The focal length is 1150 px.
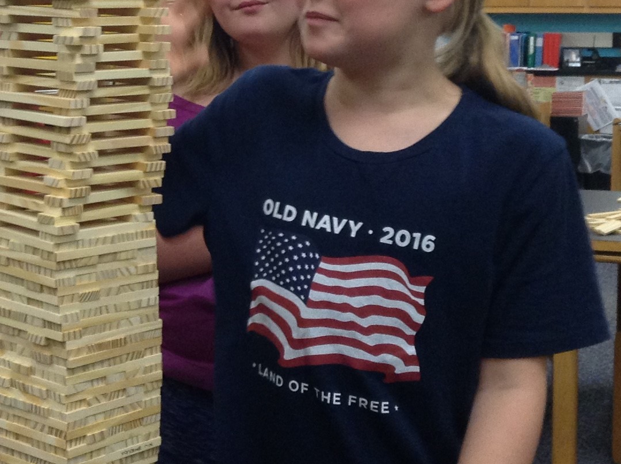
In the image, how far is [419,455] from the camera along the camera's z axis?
52.9 inches

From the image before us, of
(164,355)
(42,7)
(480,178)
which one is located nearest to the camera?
(42,7)

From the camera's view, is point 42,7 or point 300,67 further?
point 300,67

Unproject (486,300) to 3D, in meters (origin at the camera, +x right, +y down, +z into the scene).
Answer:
(0.19, 0.07, 1.31)

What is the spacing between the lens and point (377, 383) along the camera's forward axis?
132 cm

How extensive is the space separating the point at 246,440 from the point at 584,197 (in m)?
3.70

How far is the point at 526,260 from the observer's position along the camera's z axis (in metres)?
1.31

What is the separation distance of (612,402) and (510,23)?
9.57m

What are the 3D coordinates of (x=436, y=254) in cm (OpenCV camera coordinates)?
(13, 2, 130)

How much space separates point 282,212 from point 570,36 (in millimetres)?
12579

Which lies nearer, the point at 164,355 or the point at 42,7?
the point at 42,7

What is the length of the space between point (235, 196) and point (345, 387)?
26 cm

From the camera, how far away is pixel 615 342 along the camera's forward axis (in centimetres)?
431

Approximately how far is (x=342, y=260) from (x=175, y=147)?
28 centimetres

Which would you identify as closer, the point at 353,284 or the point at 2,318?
the point at 2,318

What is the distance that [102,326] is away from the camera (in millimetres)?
1087

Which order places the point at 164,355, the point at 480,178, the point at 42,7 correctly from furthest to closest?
the point at 164,355 → the point at 480,178 → the point at 42,7

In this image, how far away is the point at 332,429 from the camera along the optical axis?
136cm

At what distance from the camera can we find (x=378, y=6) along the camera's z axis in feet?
4.22

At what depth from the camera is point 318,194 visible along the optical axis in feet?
4.41

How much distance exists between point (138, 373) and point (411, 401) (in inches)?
13.6

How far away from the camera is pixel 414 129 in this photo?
1352mm

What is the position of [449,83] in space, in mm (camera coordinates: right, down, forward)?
(164, -179, 1409)
